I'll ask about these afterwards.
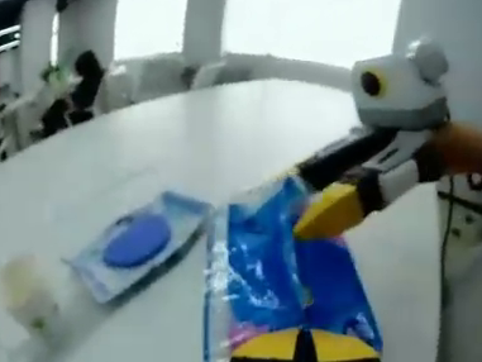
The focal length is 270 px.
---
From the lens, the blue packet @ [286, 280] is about 14.4 centimetres away.
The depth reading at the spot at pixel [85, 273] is 26.4 centimetres.
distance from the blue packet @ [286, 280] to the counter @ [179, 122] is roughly 78.5 centimetres
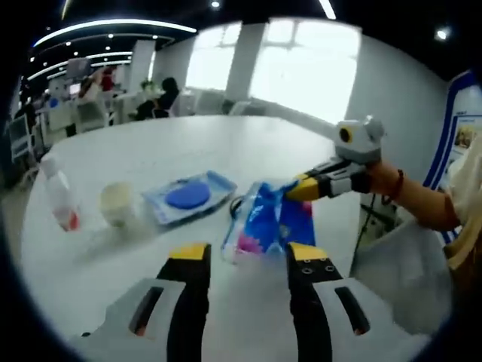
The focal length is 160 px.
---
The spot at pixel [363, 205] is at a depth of 204.4 centimetres.
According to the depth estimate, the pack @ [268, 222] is 17.4 centimetres from the camera.
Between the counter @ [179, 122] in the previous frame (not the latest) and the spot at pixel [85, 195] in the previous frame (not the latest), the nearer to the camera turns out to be the spot at pixel [85, 195] in the previous frame (not the latest).
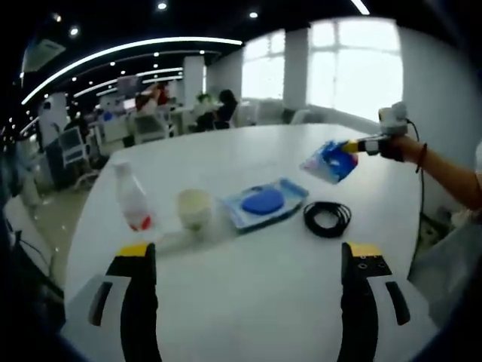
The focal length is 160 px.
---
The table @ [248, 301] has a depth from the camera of 17.7 centimetres.
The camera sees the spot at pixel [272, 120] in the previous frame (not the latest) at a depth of 171.5 centimetres.
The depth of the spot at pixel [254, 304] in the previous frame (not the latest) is 17.7 centimetres.
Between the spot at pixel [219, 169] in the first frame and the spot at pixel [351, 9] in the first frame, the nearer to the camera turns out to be the spot at pixel [219, 169] in the first frame.
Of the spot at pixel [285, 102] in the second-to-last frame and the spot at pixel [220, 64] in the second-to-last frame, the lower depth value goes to the spot at pixel [285, 102] in the second-to-last frame.
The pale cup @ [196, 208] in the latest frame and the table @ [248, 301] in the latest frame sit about 16.9 centimetres from each other.
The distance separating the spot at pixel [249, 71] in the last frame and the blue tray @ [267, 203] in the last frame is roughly 439.9 centimetres.
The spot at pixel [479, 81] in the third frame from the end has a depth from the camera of 147.1 centimetres.
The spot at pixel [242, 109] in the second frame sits 156.0 centimetres from the camera.
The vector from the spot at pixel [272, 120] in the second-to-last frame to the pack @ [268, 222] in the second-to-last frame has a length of 170.7 centimetres.
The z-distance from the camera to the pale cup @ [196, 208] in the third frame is 24.9 centimetres.
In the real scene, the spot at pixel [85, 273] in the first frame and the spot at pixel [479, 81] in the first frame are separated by 260.5 centimetres, point to point.
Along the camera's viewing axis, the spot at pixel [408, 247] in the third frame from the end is 33.1 centimetres out.
